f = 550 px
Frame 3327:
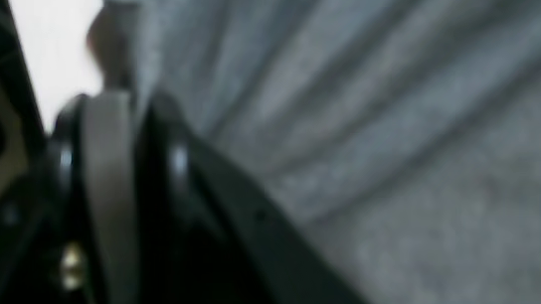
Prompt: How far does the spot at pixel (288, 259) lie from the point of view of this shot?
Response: 7.3 centimetres

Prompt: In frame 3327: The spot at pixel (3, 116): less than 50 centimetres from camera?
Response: no

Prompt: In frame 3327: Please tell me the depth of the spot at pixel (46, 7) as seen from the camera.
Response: 14.8 centimetres

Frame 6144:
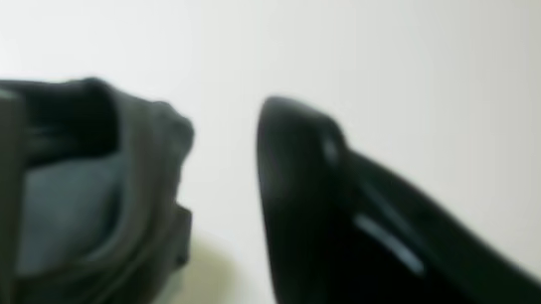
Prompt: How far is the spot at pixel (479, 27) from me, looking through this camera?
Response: 28.0 centimetres

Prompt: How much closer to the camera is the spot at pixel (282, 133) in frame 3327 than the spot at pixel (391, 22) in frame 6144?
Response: 12.4 centimetres

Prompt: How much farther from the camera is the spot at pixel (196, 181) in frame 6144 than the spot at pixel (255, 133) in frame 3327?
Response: 6.9 centimetres

